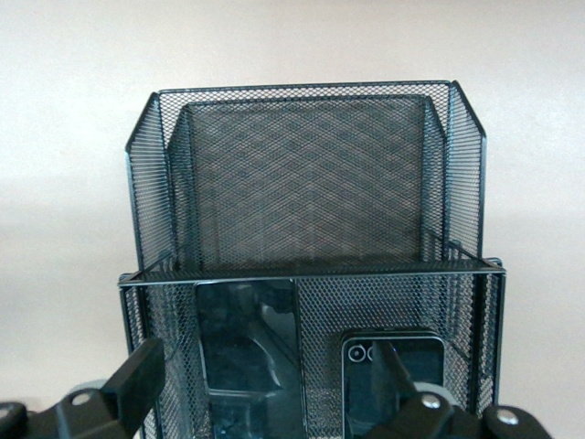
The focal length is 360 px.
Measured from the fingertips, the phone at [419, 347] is 5 in away.
